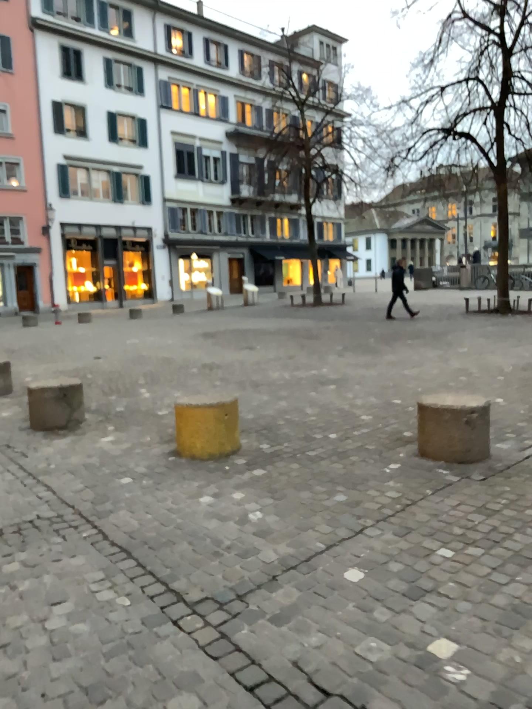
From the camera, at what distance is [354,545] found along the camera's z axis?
293 cm

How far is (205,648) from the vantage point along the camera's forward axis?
2199mm

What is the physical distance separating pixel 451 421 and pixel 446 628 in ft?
6.49

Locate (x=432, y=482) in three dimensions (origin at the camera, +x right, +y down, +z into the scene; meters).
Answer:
(1.06, 0.85, 3.74)

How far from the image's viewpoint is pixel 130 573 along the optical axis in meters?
2.78

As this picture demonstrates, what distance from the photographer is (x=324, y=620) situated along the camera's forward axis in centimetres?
233

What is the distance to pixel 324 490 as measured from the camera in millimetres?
3682

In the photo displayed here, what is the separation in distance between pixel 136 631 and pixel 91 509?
1.40 meters

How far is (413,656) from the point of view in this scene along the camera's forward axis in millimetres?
2092

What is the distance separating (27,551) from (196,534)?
34.0 inches

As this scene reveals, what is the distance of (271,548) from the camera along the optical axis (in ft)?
9.71

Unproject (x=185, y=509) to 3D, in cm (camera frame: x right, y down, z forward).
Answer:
(-47, 96, 350)

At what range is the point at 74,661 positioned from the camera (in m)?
2.12

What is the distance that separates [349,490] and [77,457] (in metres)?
2.23

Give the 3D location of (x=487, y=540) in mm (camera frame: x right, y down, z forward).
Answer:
(1095, 950, 2912)

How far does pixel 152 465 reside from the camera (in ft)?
14.2
